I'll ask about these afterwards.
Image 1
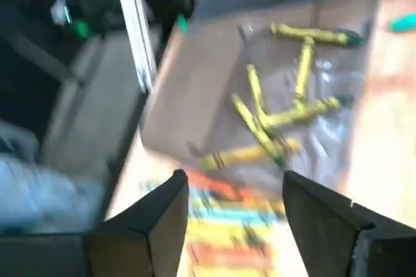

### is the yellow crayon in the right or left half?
right

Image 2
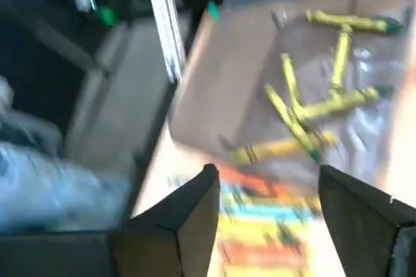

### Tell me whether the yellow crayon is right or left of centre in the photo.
right

